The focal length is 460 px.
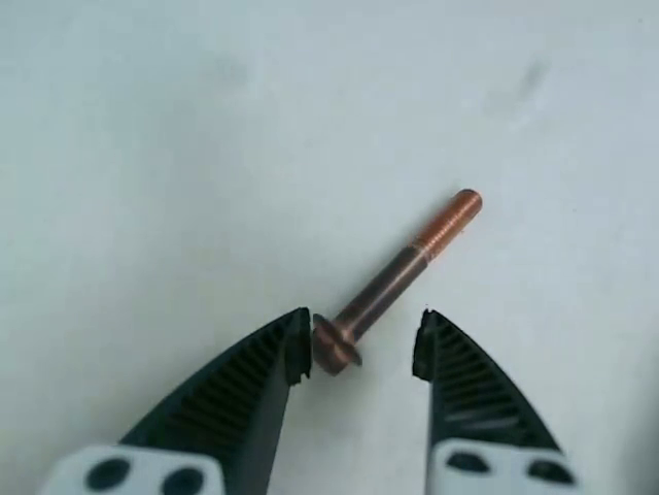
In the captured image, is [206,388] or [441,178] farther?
[441,178]

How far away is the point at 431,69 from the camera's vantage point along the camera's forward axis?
187 millimetres

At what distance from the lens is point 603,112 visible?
0.178 meters

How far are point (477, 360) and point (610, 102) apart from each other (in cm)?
13.3

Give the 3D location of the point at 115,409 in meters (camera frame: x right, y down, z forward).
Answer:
(-0.073, 0.053, 0.152)

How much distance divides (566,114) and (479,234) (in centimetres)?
6.1

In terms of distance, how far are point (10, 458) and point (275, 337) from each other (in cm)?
10.5

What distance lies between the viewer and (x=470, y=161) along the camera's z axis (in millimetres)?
174

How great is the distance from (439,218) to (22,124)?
168mm

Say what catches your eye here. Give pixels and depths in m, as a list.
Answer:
- copper bolt [396, 284]: 0.150 m

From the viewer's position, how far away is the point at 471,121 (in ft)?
0.589

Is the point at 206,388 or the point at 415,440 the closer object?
the point at 206,388

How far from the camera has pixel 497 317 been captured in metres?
0.157

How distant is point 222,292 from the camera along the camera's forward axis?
16.2cm

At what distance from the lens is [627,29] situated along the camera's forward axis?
0.622 feet

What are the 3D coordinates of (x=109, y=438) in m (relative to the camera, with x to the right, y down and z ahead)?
(-0.073, 0.061, 0.149)

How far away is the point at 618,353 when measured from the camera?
152mm
